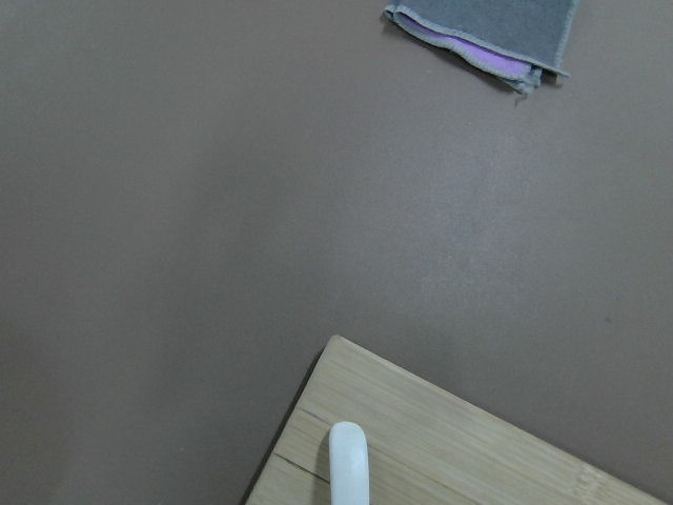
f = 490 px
the point at (604, 46) distance from viewpoint (cm): 37.8
less depth (the point at (381, 36) vs the point at (430, 343)): point at (430, 343)
depth to the point at (387, 396) (cm): 24.0
the point at (298, 139) depth (cm): 31.1
the point at (464, 227) depth (from camera) (cm): 30.2
measured distance the point at (604, 46) to the point at (381, 36) (cm): 17.8
